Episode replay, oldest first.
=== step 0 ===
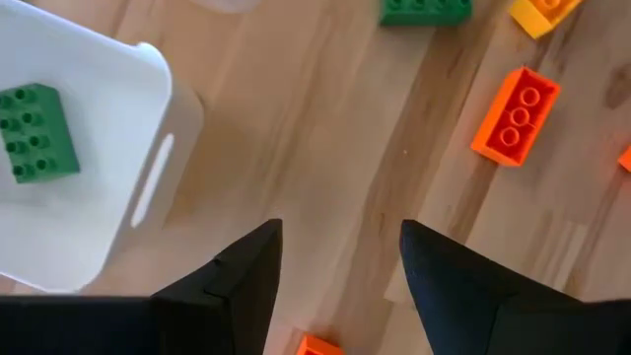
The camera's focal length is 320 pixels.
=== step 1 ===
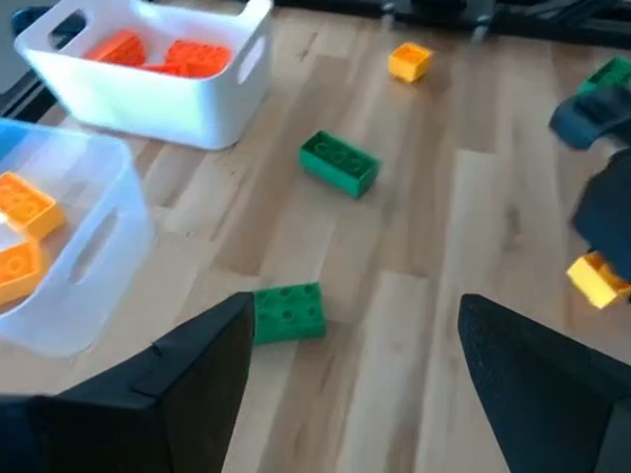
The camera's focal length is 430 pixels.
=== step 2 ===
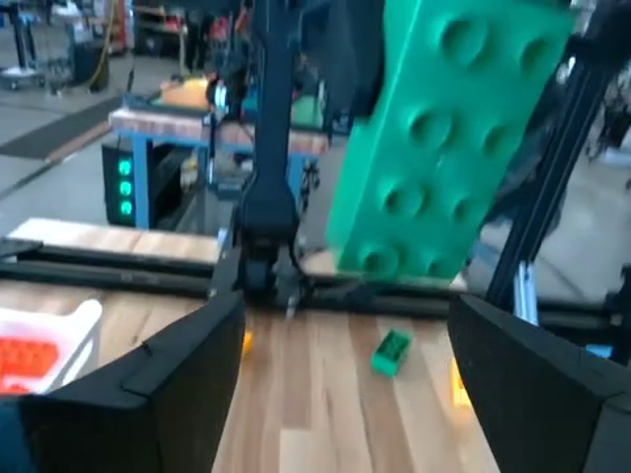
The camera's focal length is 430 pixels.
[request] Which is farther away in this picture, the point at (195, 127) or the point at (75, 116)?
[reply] The point at (75, 116)
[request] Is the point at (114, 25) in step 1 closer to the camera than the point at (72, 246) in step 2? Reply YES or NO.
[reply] YES
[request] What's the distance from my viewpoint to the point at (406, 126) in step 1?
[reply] 40.5cm
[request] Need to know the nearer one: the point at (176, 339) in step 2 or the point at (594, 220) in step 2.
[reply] The point at (176, 339) in step 2
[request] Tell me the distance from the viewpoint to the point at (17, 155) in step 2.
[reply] 327.2cm
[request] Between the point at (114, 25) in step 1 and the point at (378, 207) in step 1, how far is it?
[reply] 33.9cm
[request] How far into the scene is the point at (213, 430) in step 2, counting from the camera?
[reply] 8.3cm
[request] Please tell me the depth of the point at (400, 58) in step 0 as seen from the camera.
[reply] 24.4cm
